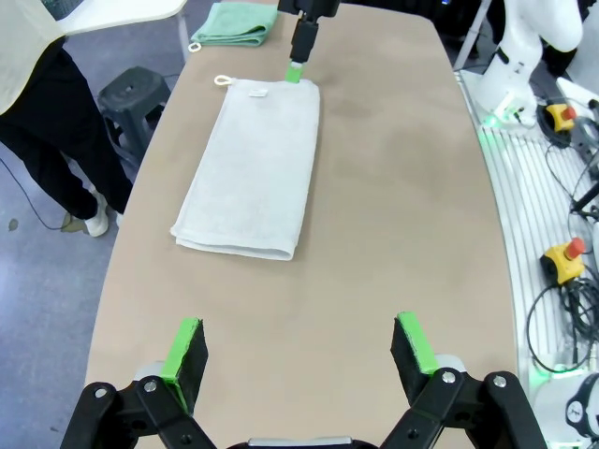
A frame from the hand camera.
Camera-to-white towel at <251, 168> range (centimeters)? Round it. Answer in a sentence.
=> The white towel at <251, 168> appears at a camera distance of 51 centimeters.
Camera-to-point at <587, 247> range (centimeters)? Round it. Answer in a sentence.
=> The point at <587, 247> appears at a camera distance of 64 centimeters.
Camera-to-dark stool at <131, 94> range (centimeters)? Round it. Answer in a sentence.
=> The dark stool at <131, 94> appears at a camera distance of 124 centimeters.
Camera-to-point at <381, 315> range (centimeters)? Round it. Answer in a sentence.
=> The point at <381, 315> appears at a camera distance of 42 centimeters.
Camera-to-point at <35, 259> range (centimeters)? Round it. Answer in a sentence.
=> The point at <35, 259> appears at a camera distance of 134 centimeters.
